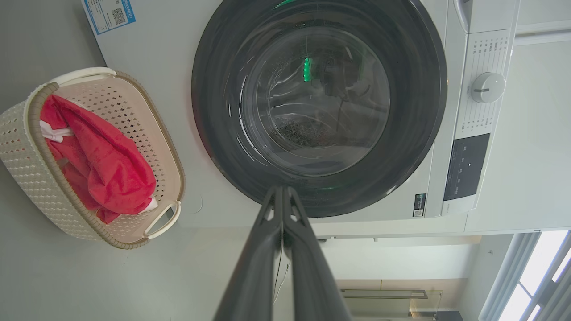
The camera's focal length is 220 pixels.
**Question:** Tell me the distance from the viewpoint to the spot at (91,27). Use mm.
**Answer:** 412 millimetres

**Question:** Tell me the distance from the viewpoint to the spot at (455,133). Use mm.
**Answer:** 422 millimetres

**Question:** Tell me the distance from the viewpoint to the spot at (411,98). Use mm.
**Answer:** 388 millimetres

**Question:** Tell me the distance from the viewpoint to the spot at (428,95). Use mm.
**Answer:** 374 millimetres

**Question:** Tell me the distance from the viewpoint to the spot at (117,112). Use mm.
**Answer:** 406 millimetres

